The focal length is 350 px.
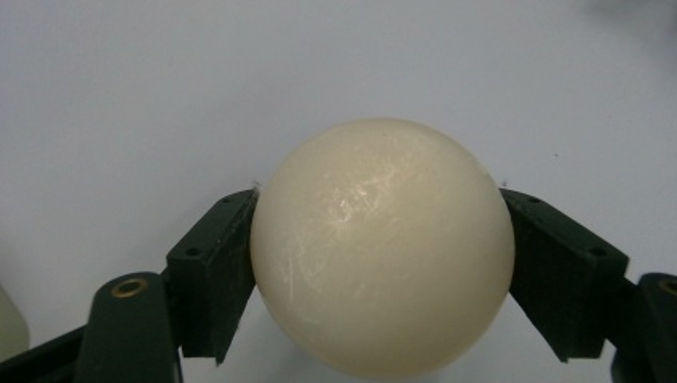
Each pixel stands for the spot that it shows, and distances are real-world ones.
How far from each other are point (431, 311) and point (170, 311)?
51mm

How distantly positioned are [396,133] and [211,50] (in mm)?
169

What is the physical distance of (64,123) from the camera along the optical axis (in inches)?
7.32

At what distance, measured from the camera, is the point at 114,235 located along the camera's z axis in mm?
160

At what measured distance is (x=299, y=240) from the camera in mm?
76

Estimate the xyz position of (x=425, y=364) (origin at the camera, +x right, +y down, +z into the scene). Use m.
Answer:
(0.019, 0.037, 0.074)

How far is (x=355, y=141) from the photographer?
8.3 centimetres

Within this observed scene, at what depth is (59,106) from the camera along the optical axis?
0.191 metres

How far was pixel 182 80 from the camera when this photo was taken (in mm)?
198

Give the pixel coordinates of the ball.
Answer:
(382,244)

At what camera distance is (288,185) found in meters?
0.083

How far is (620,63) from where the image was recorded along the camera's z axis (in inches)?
8.12

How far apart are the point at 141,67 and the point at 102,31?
4.3 cm

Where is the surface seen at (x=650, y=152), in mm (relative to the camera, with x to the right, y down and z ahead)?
(164, -21, 181)

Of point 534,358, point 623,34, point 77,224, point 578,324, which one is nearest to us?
point 578,324

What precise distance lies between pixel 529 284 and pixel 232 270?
70mm

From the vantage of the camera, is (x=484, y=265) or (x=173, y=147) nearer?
(x=484, y=265)

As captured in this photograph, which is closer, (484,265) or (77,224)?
(484,265)
